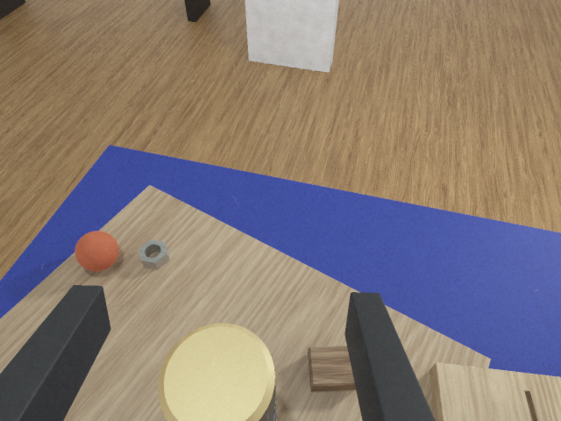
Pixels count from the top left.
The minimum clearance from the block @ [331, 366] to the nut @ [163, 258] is 168 mm.
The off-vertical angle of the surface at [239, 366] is 90°.
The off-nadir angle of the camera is 40°.
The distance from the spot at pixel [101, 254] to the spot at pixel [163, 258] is 58 mm.
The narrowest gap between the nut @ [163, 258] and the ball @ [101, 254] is 19 mm.
